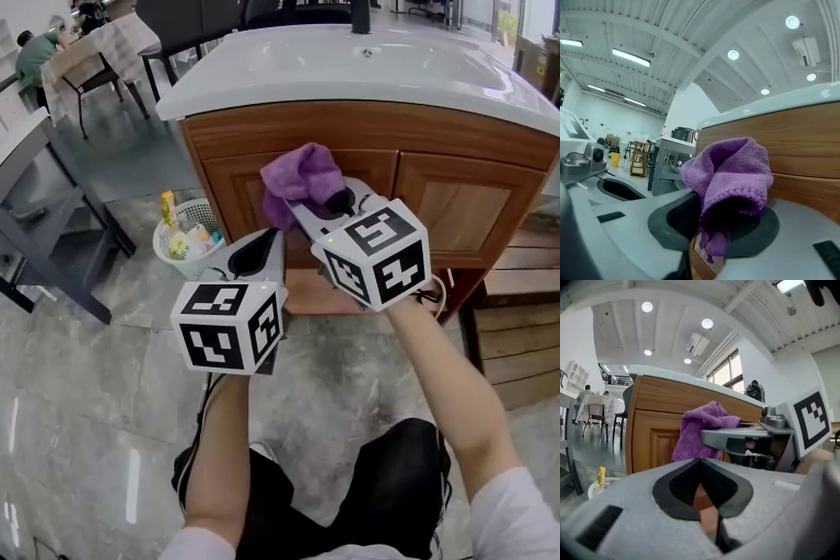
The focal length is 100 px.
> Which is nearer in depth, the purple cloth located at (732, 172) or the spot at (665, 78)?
the purple cloth located at (732, 172)
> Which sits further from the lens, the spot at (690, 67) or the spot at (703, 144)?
the spot at (690, 67)
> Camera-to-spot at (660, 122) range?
5.55 meters
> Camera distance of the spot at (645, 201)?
0.06 meters
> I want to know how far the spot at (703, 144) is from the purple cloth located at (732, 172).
0.14 meters
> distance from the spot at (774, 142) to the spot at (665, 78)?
3.84 meters
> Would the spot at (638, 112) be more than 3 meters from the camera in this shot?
yep
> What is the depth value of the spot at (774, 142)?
0.09 meters
